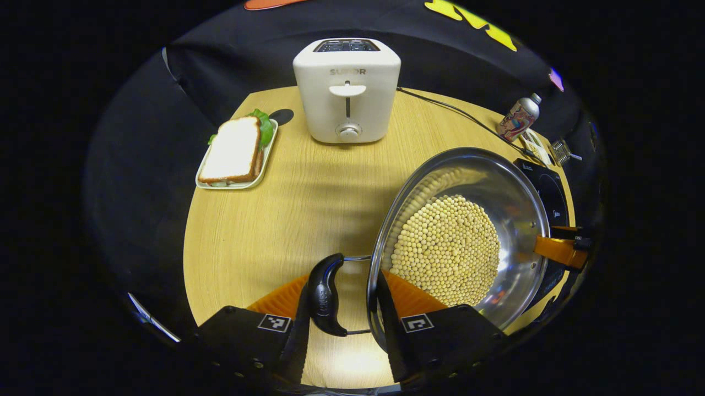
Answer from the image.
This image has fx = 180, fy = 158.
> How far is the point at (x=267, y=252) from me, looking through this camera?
20.1 centimetres
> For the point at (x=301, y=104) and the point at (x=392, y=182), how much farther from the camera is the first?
5.2 centimetres
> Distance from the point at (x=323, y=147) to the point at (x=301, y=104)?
14.3 centimetres
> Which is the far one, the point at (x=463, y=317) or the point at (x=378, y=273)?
the point at (x=378, y=273)
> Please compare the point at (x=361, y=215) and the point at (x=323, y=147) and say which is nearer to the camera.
the point at (x=361, y=215)
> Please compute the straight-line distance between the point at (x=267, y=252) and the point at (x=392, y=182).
20.0 centimetres
